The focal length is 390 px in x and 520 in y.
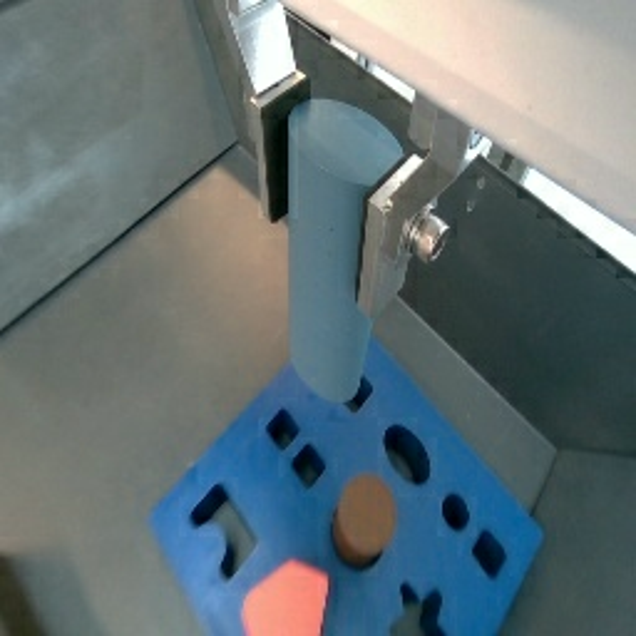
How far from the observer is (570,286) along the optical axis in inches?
13.05

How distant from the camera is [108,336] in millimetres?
425

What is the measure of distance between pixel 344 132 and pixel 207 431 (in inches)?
12.20

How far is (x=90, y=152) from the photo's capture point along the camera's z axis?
45.6 cm

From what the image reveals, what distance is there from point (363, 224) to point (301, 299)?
42 millimetres

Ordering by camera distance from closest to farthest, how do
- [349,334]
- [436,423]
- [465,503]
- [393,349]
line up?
1. [349,334]
2. [465,503]
3. [436,423]
4. [393,349]

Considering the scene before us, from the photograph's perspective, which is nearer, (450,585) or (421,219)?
(421,219)

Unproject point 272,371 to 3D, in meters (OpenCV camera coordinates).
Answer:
(-0.042, 0.043, 0.417)

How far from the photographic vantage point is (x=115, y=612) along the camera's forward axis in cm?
32.3

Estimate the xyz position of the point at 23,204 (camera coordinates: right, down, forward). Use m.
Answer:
(-0.316, -0.094, 0.423)

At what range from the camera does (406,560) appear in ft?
0.995

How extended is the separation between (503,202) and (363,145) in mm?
269

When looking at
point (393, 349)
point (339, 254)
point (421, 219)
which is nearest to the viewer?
point (421, 219)

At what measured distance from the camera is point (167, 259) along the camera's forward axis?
0.470m

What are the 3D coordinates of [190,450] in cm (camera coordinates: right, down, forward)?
(-11.9, 9.8, 38.0)

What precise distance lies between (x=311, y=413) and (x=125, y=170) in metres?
0.333

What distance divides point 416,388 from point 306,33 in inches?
12.04

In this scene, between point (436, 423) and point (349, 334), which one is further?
point (436, 423)

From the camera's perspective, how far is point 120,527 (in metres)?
0.349

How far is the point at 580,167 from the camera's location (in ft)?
0.209

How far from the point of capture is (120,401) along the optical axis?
1.302ft

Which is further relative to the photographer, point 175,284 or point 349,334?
point 175,284

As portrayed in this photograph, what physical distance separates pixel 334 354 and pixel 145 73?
0.458m
